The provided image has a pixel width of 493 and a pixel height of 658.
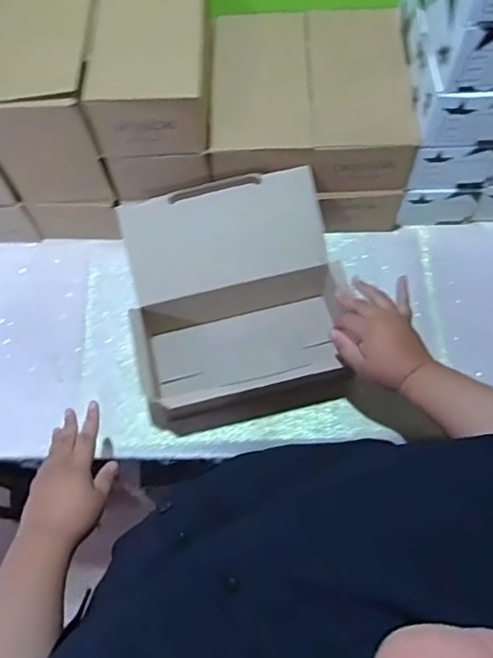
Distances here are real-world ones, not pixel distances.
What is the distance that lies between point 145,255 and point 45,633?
44.9cm

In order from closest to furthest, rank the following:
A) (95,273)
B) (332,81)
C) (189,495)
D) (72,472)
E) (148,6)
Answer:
(189,495)
(72,472)
(148,6)
(332,81)
(95,273)

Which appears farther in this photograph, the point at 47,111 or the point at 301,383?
the point at 301,383

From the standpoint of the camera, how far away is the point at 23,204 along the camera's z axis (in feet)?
2.73

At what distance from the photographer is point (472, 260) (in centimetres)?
91.8

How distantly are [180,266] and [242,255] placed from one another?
0.09 m

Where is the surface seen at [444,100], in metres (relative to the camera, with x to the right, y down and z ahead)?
(0.241, -0.278, 0.669)

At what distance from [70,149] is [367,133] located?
39.8cm

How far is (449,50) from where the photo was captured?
2.070ft

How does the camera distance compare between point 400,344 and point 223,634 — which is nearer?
point 223,634

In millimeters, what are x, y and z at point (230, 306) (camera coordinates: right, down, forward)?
(-24, -33, 820)

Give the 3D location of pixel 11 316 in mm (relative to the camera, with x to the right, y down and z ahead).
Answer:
(-364, -20, 859)

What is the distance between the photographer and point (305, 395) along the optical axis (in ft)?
2.60

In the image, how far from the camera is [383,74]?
2.557 feet

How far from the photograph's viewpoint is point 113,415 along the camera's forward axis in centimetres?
80.4

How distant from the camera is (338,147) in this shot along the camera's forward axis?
0.75 meters

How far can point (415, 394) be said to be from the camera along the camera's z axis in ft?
2.12

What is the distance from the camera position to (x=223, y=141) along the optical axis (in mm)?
749

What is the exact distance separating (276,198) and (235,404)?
0.29 m

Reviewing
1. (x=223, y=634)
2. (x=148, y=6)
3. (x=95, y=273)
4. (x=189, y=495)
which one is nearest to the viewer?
(x=223, y=634)

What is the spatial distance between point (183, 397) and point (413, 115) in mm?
481

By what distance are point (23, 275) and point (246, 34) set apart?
51.1 centimetres

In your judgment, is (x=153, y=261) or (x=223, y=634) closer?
(x=223, y=634)
